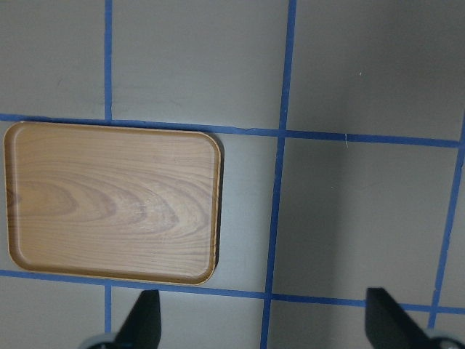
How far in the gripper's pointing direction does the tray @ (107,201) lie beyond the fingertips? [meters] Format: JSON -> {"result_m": 0.330}
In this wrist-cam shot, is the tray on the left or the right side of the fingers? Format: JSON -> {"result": "left"}
